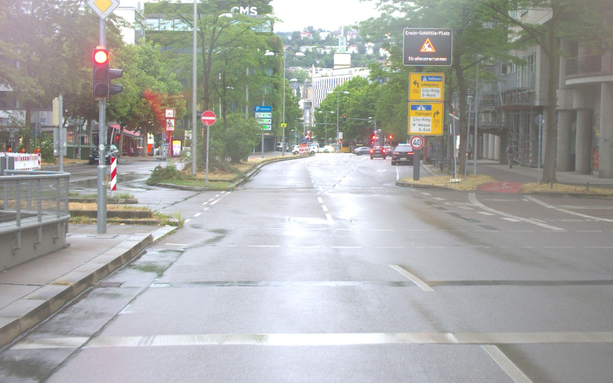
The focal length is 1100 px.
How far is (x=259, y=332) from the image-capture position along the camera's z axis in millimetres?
9520

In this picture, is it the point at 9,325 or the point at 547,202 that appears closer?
the point at 9,325

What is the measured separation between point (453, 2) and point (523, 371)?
36114mm

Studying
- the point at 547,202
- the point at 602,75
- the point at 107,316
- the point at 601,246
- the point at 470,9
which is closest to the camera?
the point at 107,316

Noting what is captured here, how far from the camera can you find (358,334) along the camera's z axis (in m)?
9.49

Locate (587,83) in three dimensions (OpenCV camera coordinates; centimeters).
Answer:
(1488, -570, 5836)

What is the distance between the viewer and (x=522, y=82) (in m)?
75.6

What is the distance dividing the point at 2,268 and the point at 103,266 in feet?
4.98

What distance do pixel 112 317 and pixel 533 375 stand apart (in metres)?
4.38

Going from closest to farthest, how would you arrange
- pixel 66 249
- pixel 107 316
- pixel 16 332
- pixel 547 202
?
1. pixel 16 332
2. pixel 107 316
3. pixel 66 249
4. pixel 547 202

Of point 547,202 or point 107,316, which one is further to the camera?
point 547,202

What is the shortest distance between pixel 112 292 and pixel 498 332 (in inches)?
193

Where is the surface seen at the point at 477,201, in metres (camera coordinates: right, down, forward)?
(5.38, 0.31, 34.62)

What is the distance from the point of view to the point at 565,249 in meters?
17.8

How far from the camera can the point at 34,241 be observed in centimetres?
1381

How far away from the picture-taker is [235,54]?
2482 inches

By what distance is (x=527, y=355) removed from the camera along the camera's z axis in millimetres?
8354

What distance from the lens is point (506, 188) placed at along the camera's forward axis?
4249cm

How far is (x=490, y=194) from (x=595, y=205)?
21.0ft

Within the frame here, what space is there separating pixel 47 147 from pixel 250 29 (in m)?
21.3

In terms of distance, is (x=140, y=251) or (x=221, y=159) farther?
(x=221, y=159)

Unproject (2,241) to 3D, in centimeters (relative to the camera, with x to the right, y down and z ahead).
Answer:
(-340, 55, 1230)

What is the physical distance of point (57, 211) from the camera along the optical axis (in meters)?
14.7
